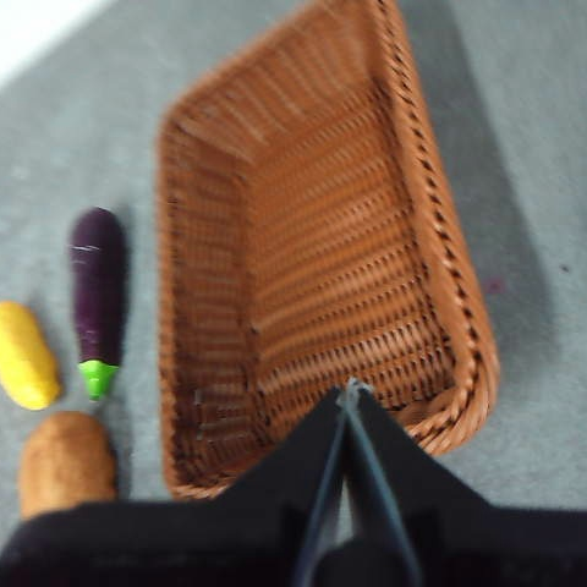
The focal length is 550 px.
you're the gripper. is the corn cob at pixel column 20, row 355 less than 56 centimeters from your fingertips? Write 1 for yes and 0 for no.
1
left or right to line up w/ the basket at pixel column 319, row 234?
left
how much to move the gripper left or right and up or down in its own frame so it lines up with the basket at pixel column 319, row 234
left 0.022 meters; down 0.021 meters
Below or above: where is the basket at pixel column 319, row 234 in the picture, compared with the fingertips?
above
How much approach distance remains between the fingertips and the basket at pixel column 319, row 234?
approximately 0.239 meters
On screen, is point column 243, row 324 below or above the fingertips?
above
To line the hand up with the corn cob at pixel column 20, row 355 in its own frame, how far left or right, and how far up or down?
left 0.278 meters; down 0.145 meters
